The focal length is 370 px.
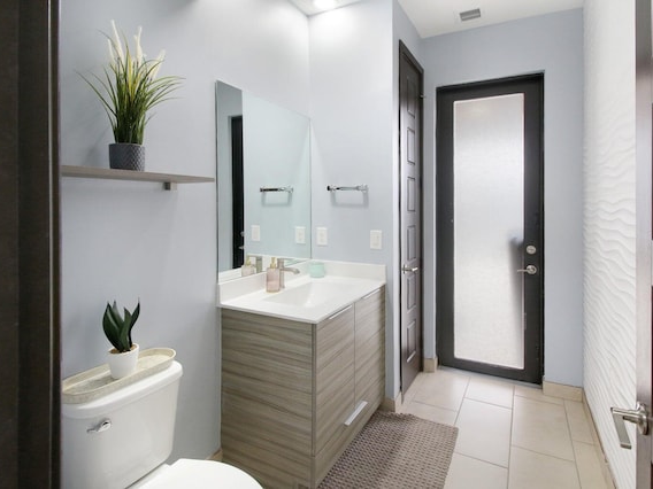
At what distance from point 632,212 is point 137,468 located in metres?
2.02

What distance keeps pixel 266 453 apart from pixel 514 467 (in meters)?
1.32

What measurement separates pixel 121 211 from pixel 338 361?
1206 mm

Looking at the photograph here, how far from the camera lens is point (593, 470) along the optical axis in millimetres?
1934

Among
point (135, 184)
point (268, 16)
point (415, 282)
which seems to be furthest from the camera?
point (415, 282)

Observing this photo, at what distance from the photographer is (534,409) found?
254 centimetres

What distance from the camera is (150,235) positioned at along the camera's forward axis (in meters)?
1.57

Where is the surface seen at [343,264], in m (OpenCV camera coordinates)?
(0.12, 0.14, 2.64)

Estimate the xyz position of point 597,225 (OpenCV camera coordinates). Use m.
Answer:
(1.53, -0.11, 2.06)

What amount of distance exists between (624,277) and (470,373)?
1.84m

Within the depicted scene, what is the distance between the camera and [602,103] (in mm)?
1906

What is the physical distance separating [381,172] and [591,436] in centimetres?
208

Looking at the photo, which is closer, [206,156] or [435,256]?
[206,156]

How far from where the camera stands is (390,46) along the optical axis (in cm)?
240

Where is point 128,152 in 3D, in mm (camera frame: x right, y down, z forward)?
(-705, -329, 1332)

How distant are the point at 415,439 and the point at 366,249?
1214 mm

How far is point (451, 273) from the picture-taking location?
312cm

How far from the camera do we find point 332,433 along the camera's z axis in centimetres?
186

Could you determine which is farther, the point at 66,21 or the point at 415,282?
the point at 415,282

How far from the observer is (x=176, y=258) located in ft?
5.55

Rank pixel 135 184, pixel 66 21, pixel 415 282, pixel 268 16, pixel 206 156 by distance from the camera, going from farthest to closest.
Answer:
pixel 415 282 > pixel 268 16 > pixel 206 156 > pixel 135 184 > pixel 66 21

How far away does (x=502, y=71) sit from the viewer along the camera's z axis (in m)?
2.81

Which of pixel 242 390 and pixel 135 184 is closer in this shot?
pixel 135 184
